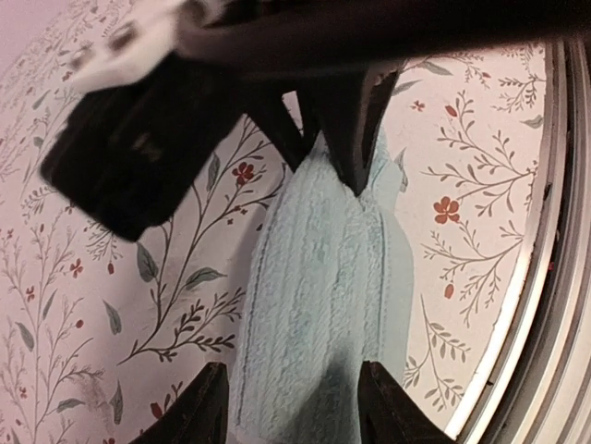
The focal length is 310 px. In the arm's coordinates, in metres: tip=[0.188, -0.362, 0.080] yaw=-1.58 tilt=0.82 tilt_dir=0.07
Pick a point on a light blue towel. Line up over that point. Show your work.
Light blue towel: at (329, 304)
Where the gripper would land: (295, 374)
Gap right in the picture ≈ 0.012 m
Gap up in the picture ≈ 0.025 m
Picture right, in the arm's axes = (cos(yaw), sin(yaw)) = (cos(-1.58), sin(-1.58)) = (-0.009, -1.000)
Picture up, in the arm's axes = (-sin(yaw), cos(yaw)) = (1.000, -0.009)
Move = gap right * picture right + gap up * picture up = 0.012 * (-0.009, -1.000) + 0.025 * (1.000, -0.009) = (0.025, -0.012) m
Goal = tip + move = (0.188, -0.362) + (0.025, -0.012) = (0.213, -0.374) m
Length of the move = sqrt(0.025^2 + (-0.012)^2) = 0.028 m
Lined up to begin with (within 0.02 m)? 0.028 >= 0.02, so no
